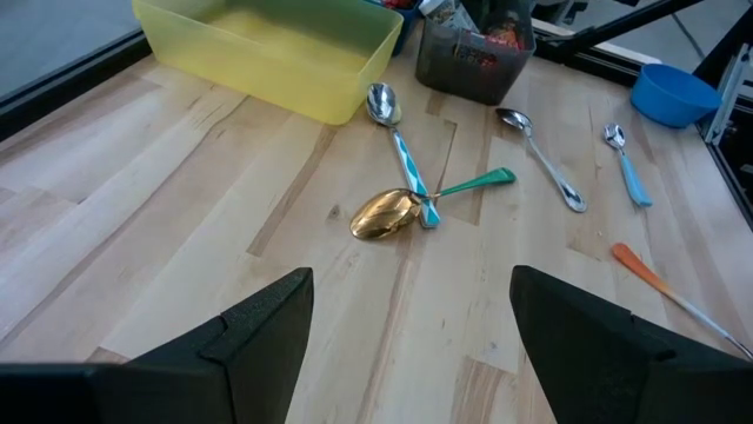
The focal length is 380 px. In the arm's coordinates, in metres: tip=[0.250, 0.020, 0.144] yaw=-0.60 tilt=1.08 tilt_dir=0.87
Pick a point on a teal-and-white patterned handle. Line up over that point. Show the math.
Teal-and-white patterned handle: at (430, 216)
Where the gripper would land: (346, 420)
Error right in the picture ≈ 0.063 m
Error up in the picture ≈ 0.165 m
Picture right, in the arm's axes = (cos(yaw), sin(yaw)) = (cos(-0.60), sin(-0.60)) = (0.825, -0.565)
Picture up, in the arm's axes = (-sin(yaw), cos(yaw)) = (0.565, 0.825)
Move = error right × picture right + error up × picture up = 0.063 × (0.825, -0.565) + 0.165 × (0.565, 0.825) = (0.145, 0.101) m
New position = tip + move = (0.250, 0.020) + (0.145, 0.101) = (0.395, 0.121) m
Distance to move = √(0.145² + 0.101²) = 0.177 m
Already lined up (within 0.02 m)? 0.177 ≥ 0.02, so no
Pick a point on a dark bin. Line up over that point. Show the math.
Dark bin: at (468, 66)
Where the gripper would land: (346, 420)
Error right in the picture ≈ 0.122 m
Error up in the picture ≈ 0.391 m
Picture right, in the arm's axes = (cos(yaw), sin(yaw)) = (cos(-0.60), sin(-0.60)) = (0.825, -0.565)
Picture up, in the arm's axes = (-sin(yaw), cos(yaw)) = (0.565, 0.825)
Move = error right × picture right + error up × picture up = 0.122 × (0.825, -0.565) + 0.391 × (0.565, 0.825) = (0.322, 0.254) m
New position = tip + move = (0.250, 0.020) + (0.322, 0.254) = (0.572, 0.274) m
Distance to move = √(0.322² + 0.254²) = 0.410 m
Already lined up (within 0.02 m)? 0.410 ≥ 0.02, so no
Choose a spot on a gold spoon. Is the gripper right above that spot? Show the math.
Gold spoon: at (391, 210)
Where the gripper would land: (346, 420)
Error right in the picture ≈ 0.026 m
Error up in the picture ≈ 0.159 m
Picture right, in the arm's axes = (cos(yaw), sin(yaw)) = (cos(-0.60), sin(-0.60)) = (0.825, -0.565)
Picture up, in the arm's axes = (-sin(yaw), cos(yaw)) = (0.565, 0.825)
Move = error right × picture right + error up × picture up = 0.026 × (0.825, -0.565) + 0.159 × (0.565, 0.825) = (0.111, 0.116) m
New position = tip + move = (0.250, 0.020) + (0.111, 0.116) = (0.361, 0.136) m
Distance to move = √(0.111² + 0.116²) = 0.161 m
Lined up (within 0.02 m)? 0.161 ≥ 0.02, so no
